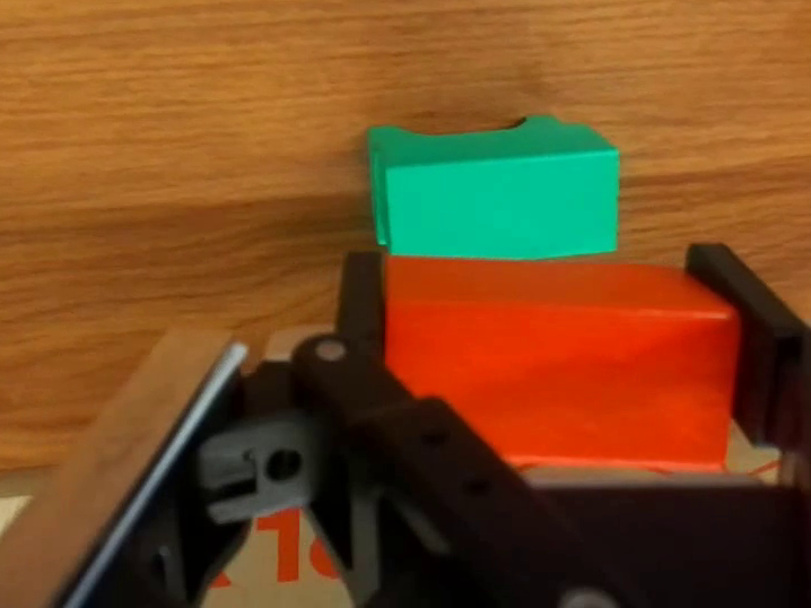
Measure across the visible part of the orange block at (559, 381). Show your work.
Actual size ~ 3.8 cm
Endpoints: (557, 464), (563, 262)
Apparent size = sqrt((563 - 557)**2 + (464 - 262)**2) = 202 px
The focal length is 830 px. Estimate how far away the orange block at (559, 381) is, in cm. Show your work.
Distance = focal length * actual size / apparent size = 830 * 3.8 / 202 = 15.6 cm
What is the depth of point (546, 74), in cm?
25.9
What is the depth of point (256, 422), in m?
0.11
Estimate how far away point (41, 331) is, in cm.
27.7
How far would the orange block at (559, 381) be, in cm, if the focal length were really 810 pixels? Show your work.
Distance = focal length * actual size / apparent size = 810 * 3.8 / 202 = 15.2 cm
